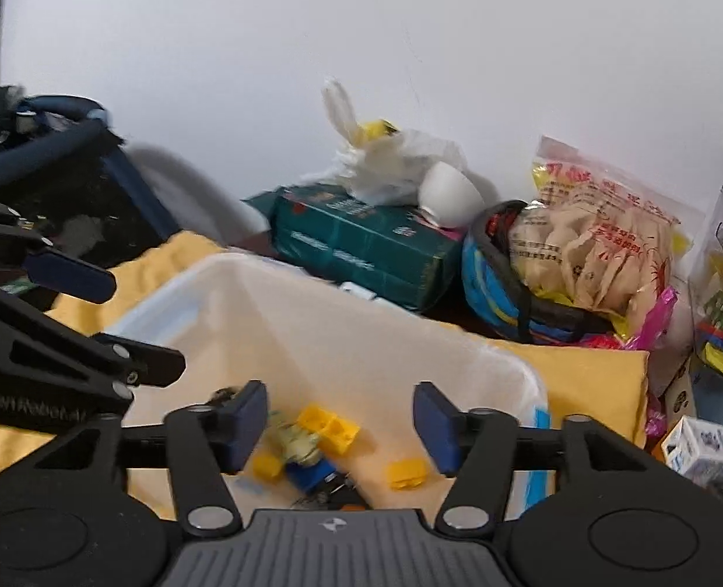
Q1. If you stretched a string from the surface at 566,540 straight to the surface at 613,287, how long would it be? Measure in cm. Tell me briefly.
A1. 45.3cm

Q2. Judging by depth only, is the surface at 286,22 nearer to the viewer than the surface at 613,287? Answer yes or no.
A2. no

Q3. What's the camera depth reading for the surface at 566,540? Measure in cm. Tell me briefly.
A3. It's 5.0cm away.

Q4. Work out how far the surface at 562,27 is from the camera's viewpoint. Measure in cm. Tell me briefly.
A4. Around 47.3cm.

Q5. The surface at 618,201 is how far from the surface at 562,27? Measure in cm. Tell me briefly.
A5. About 25.6cm, straight-line.

